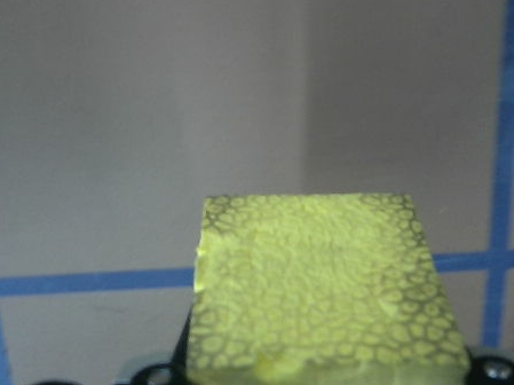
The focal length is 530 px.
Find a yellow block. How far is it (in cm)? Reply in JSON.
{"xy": [321, 300], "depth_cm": 11.6}
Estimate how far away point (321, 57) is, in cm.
22.5
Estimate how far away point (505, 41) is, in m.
0.224
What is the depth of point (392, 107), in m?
0.231
